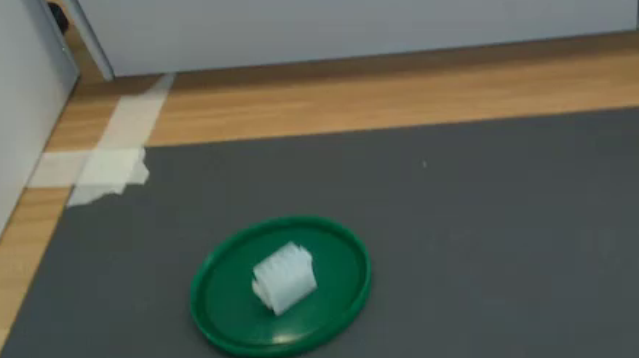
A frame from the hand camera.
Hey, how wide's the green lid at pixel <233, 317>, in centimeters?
It measures about 8.6 centimeters.
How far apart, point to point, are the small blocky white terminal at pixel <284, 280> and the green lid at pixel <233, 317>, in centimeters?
roughly 3.3 centimeters
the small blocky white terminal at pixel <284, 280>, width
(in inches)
About 1.2 inches.
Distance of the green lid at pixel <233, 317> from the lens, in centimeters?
I'd say 42.0 centimeters.
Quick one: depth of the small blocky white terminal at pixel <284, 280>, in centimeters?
Its depth is about 40.9 centimeters.
